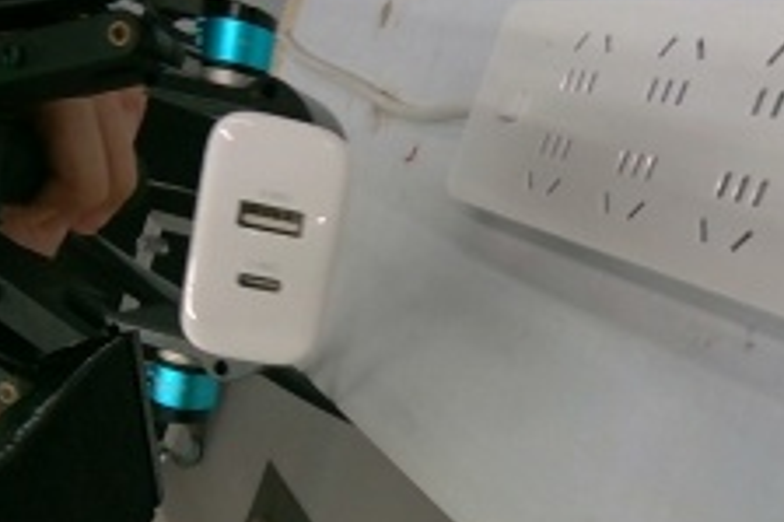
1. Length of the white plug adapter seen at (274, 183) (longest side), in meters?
~0.047 meters
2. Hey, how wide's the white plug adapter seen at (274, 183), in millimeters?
~27 millimeters
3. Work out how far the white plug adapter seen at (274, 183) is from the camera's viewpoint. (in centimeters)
~14.5 centimeters
